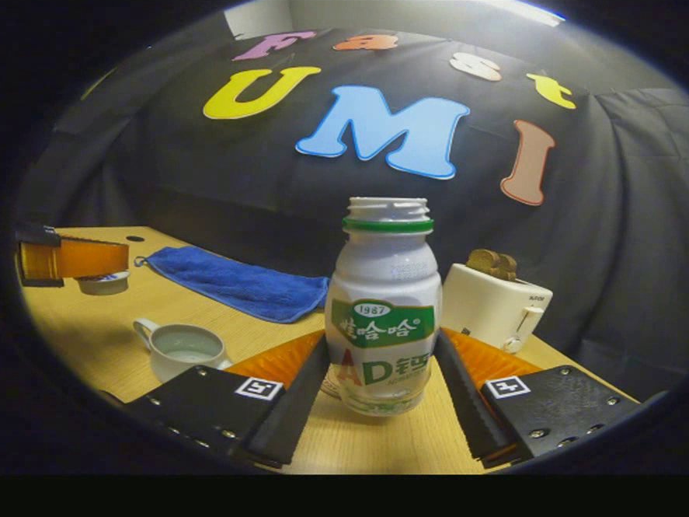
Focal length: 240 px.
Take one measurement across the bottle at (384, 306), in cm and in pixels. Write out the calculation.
Actual size ≈ 5.9 cm
Endpoints: (325, 306), (441, 306)
Size in pixels = 441 - 325 = 116 px
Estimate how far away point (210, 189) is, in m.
0.530
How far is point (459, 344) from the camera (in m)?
0.119
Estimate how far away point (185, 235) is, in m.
0.535
